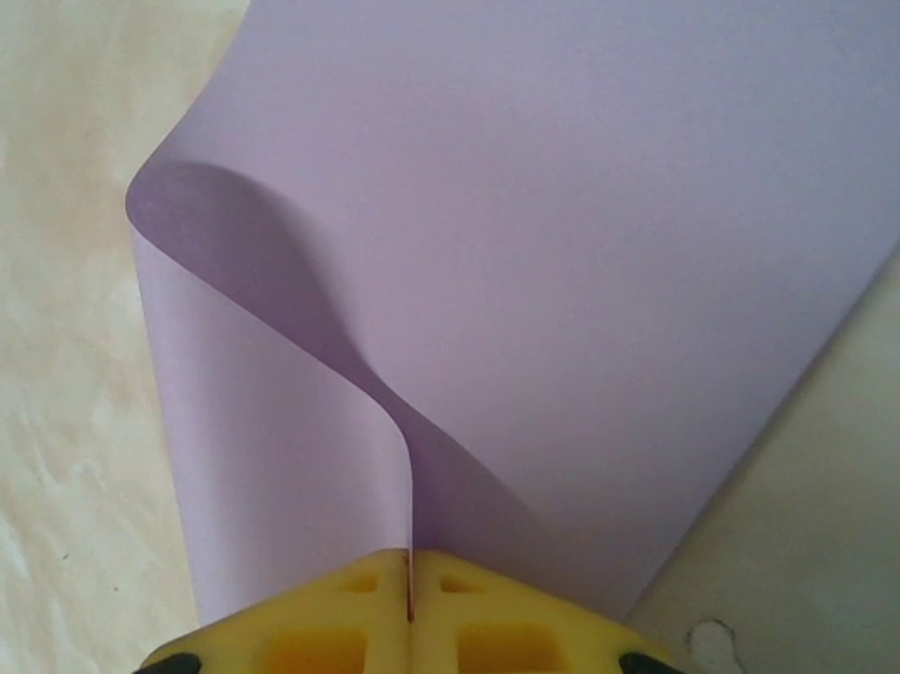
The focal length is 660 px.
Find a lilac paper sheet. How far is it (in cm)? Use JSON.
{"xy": [511, 214], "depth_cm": 8.5}
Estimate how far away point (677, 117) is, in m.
0.076
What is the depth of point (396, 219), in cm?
9.4
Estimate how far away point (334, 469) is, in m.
0.098
